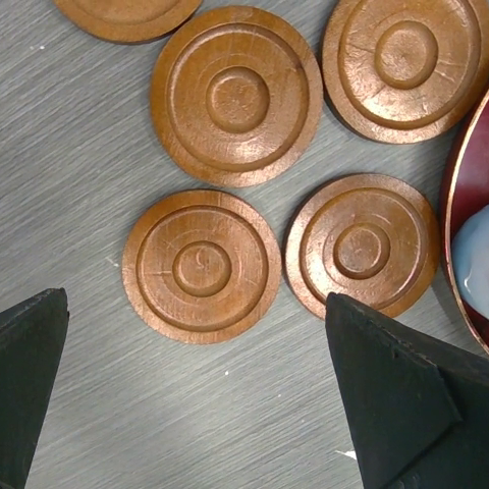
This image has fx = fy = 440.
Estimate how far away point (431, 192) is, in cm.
30.4
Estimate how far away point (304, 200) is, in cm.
30.1
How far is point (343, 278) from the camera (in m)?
0.309
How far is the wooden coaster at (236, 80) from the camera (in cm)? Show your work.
Real size ≈ 10.7 cm
Opposite edges: (151, 96), (321, 96)
Apparent size = 321 - 151 = 170 px
Distance = focal length × real size / apparent size = 440 × 10.7 / 170 = 27.7 cm
